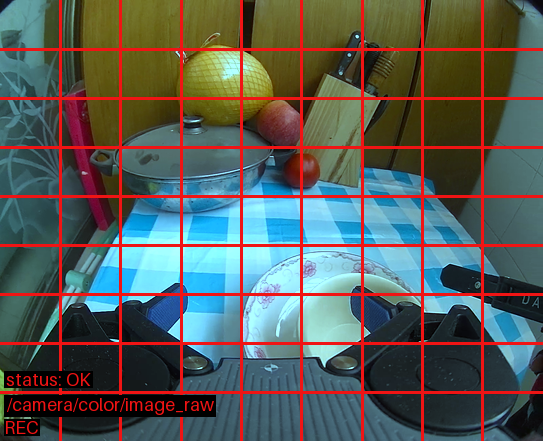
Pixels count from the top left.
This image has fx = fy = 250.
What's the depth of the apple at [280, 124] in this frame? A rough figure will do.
The distance from the camera to the apple at [280, 124] comes out to 38 cm.
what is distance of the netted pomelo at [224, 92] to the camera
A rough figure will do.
From the viewpoint of this photo, the netted pomelo at [224, 92] is 34 cm away.
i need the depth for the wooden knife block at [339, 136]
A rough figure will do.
The z-distance from the camera to the wooden knife block at [339, 136] is 45 cm.
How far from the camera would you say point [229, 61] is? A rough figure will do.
Measured from the camera, point [229, 61] is 32 cm away.
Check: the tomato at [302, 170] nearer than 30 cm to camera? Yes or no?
No.
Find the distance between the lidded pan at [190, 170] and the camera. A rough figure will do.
Seen from the camera, the lidded pan at [190, 170] lies at a depth of 31 cm.
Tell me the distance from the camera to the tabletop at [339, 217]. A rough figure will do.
By my estimate, the tabletop at [339, 217] is 42 cm from the camera.
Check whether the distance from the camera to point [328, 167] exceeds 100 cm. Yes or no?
No.
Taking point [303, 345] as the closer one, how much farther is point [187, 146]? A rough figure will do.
From the camera, point [187, 146] is more distant than point [303, 345] by 18 cm.
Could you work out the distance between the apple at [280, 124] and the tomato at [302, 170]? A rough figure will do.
The straight-line distance between the apple at [280, 124] and the tomato at [302, 170] is 10 cm.
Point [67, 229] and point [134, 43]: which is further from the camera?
In terms of distance to the camera, between point [67, 229] and point [134, 43] the larger belongs to point [67, 229].
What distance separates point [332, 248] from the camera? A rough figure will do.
Point [332, 248] is at a depth of 35 cm.
